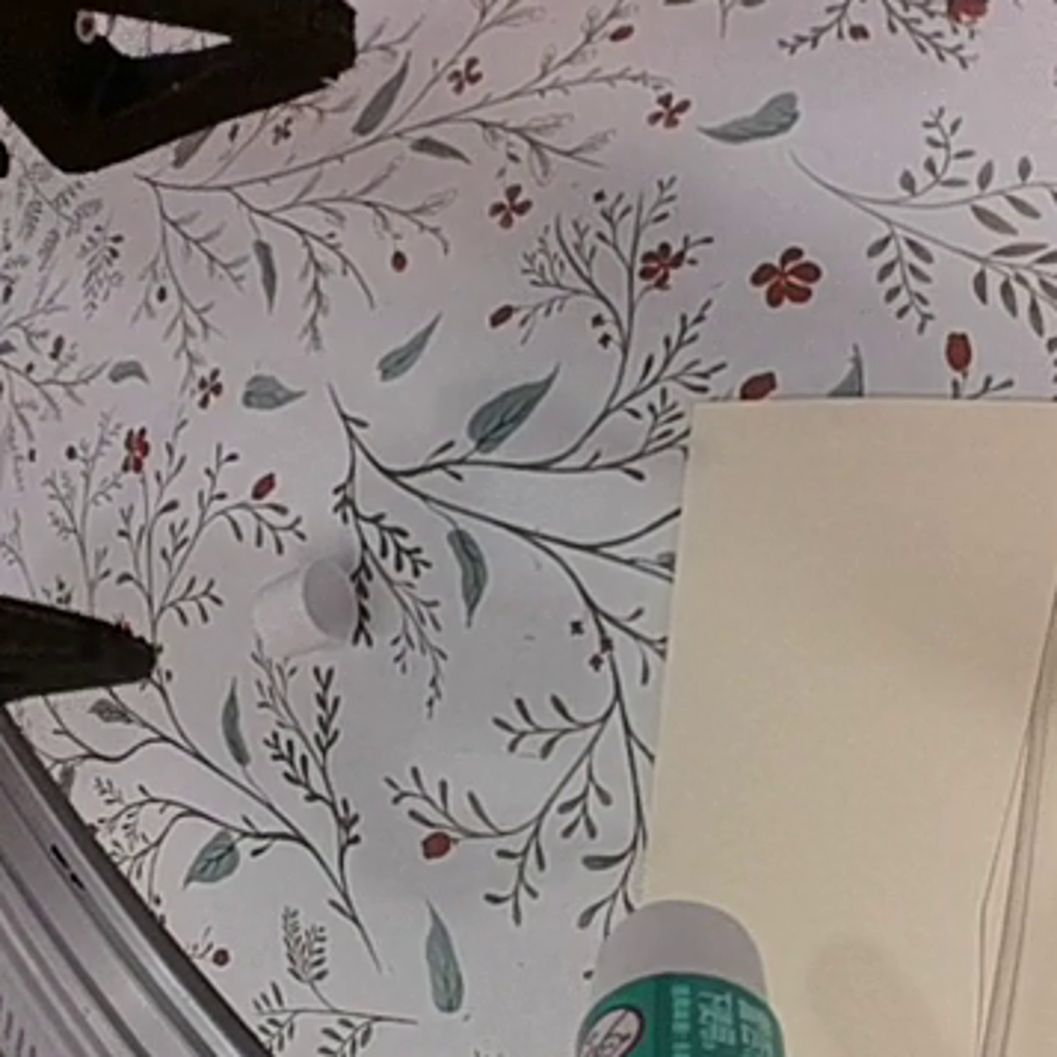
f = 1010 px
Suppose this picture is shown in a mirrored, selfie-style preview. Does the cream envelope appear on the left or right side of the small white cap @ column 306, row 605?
left

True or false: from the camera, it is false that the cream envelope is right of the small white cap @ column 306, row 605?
false

